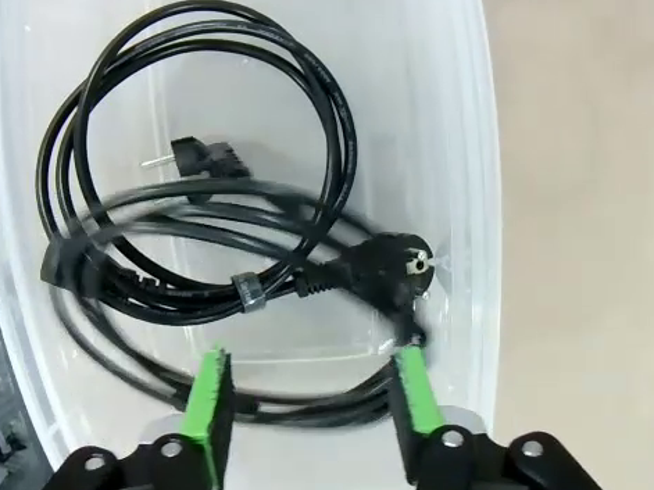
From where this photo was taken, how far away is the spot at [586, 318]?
~284 millimeters
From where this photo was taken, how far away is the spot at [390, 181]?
~275 millimeters
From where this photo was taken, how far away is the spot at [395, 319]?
~245 millimeters
